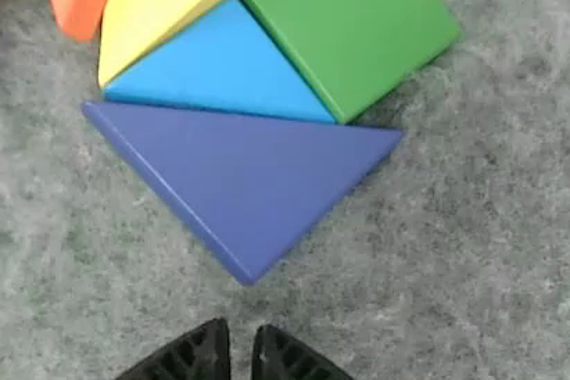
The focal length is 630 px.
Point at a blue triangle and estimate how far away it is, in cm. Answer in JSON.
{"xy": [248, 180], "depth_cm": 12.4}
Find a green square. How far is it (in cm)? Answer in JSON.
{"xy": [347, 6], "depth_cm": 13.4}
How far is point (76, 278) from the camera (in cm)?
12.8
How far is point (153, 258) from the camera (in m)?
0.13
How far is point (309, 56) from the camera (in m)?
0.13
